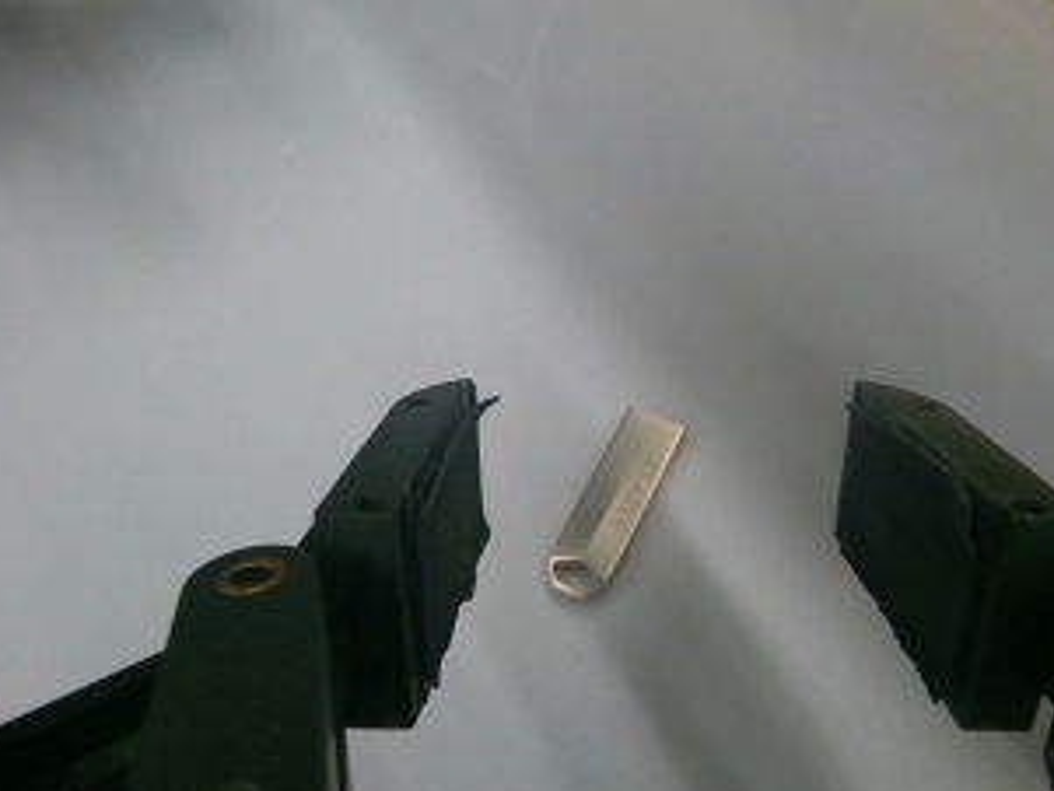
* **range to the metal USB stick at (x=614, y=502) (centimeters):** 15
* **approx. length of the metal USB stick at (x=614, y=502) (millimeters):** 39
